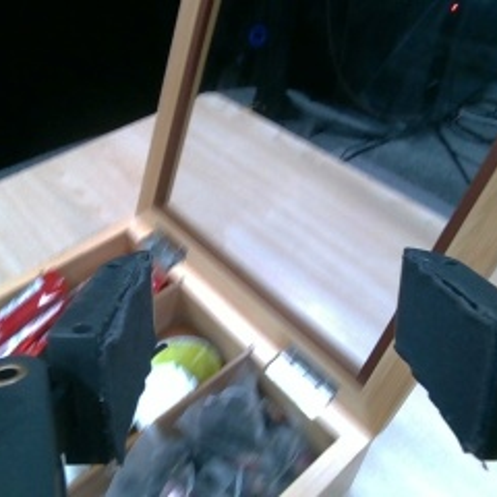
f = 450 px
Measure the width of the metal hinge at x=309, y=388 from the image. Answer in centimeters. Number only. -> 2.1
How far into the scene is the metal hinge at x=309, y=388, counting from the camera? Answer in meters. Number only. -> 0.244
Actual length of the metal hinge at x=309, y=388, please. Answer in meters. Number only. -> 0.037
